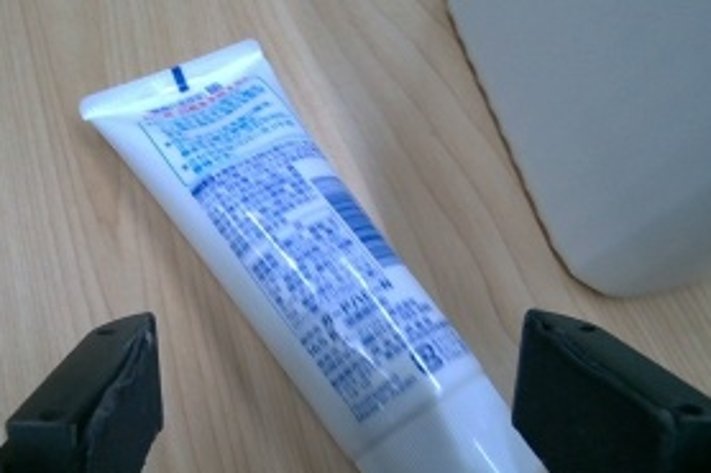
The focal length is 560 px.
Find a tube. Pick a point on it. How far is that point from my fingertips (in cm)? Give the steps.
Where the fingertips would meet: pixel (334, 339), depth ≈ 11.2 cm
Tube: pixel (313, 290), depth ≈ 13.5 cm
Forward = object depth - fingertip depth = 13.5 - 11.2 = 2.3 cm
Right of the fingertips ≈ -0.3 cm
Down from the fingertips ≈ -1.0 cm
Distance = √(forward² + right² + down²) = √(2.3² + (-0.3)² + (-1.0)²) = 2.5 cm
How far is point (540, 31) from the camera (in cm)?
16.4
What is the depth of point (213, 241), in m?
0.147
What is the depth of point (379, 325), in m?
0.131
